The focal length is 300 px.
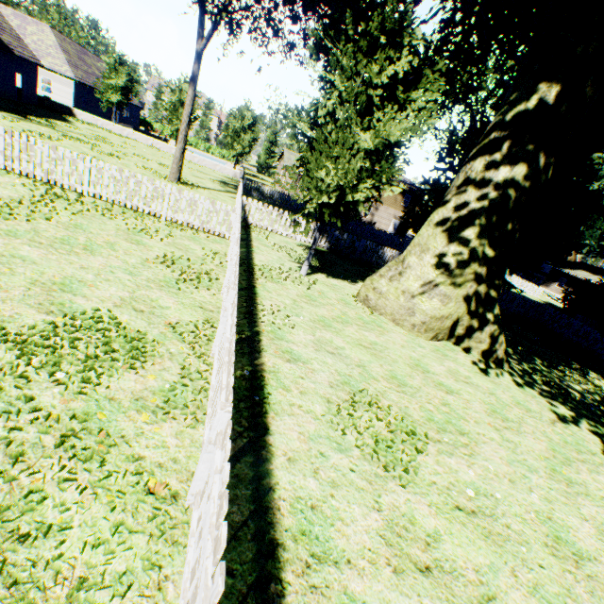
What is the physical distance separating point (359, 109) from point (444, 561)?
1062 centimetres

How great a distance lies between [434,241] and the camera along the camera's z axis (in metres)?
9.55

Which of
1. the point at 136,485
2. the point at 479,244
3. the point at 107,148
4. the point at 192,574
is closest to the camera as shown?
the point at 192,574

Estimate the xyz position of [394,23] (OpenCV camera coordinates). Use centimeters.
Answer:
(239, -716, 775)

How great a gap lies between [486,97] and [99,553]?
1616 inches

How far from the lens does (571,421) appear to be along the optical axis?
8367 millimetres

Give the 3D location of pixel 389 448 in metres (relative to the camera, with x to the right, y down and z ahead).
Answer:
(1.38, 2.32, 4.77)

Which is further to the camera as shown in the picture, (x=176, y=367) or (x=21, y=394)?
(x=176, y=367)

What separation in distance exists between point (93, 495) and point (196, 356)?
238cm

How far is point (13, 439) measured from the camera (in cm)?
298

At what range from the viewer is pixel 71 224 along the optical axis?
7.93 metres

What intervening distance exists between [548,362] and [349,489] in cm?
1442

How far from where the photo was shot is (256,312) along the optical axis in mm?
7242

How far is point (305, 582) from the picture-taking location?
2.80m

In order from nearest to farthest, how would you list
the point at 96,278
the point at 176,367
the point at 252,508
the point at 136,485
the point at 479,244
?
the point at 136,485 → the point at 252,508 → the point at 176,367 → the point at 96,278 → the point at 479,244

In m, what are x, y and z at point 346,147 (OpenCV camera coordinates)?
(1.20, -4.12, 8.07)

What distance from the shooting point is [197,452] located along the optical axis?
3.55 m

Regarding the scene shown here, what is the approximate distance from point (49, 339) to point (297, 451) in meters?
3.79

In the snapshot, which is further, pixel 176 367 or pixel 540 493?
pixel 540 493

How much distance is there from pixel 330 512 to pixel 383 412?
2396 mm

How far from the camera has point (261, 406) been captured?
452 cm

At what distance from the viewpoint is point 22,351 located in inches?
152

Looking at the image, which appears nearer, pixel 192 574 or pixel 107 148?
pixel 192 574
